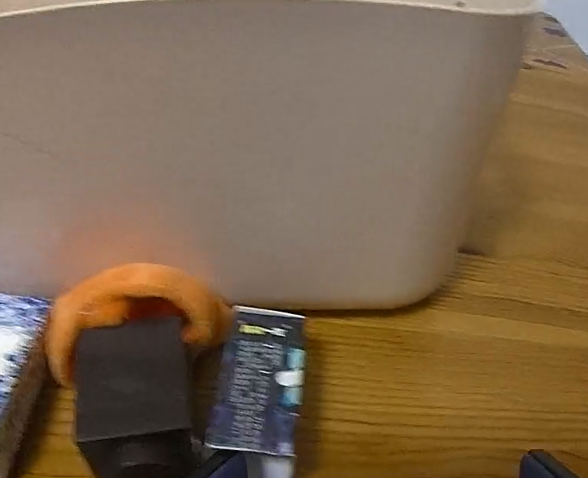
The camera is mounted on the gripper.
The spot at (354,282) is at a depth of 20 centimetres.
As for the spot at (333,1) and the spot at (467,335), the farther away is the spot at (467,335).
In the comparison between the spot at (41,422) and the spot at (436,40), the closer to the camera is the spot at (436,40).
